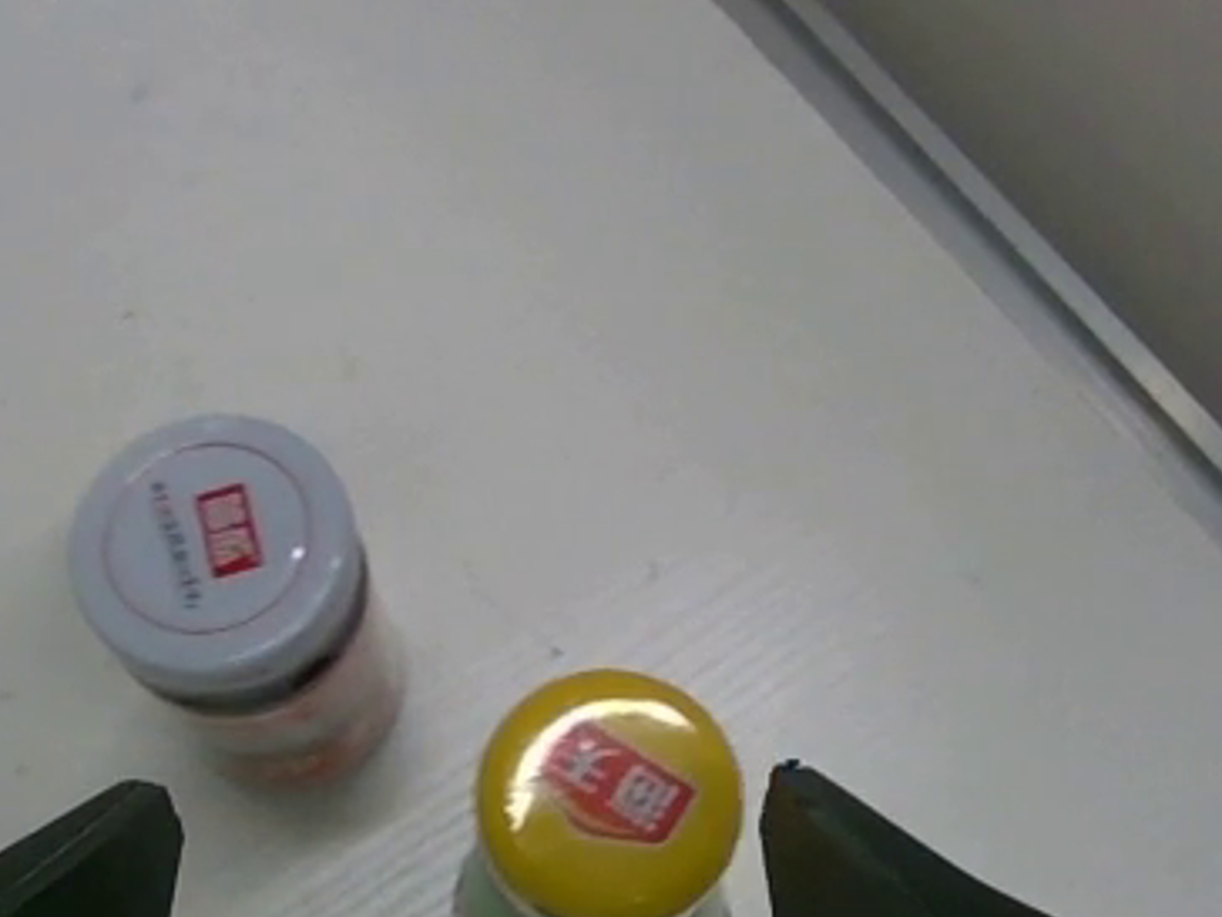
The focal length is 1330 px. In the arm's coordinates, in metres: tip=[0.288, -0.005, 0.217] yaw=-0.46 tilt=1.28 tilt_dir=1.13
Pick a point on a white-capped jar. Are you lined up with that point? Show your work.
White-capped jar: pixel (216, 549)
Spot straight below the gripper: (475, 835)
Offset right in the picture: about -0.063 m
Offset up in the picture: about 0.087 m
Picture right, in the arm's axes = (cos(yaw), sin(yaw)) = (cos(-0.46), sin(-0.46)) = (0.896, -0.444)
Picture up, in the arm's axes = (-sin(yaw), cos(yaw)) = (0.444, 0.896)
Move = offset right * picture right + offset up * picture up = -0.063 * (0.896, -0.444) + 0.087 * (0.444, 0.896) = (-0.018, 0.106) m
Goal = tip + move = (0.288, -0.005) + (-0.018, 0.106) = (0.270, 0.101) m
Distance to move = sqrt((-0.018)^2 + 0.106^2) = 0.108 m
Lined up (within 0.02 m)? 0.108 >= 0.02, so no
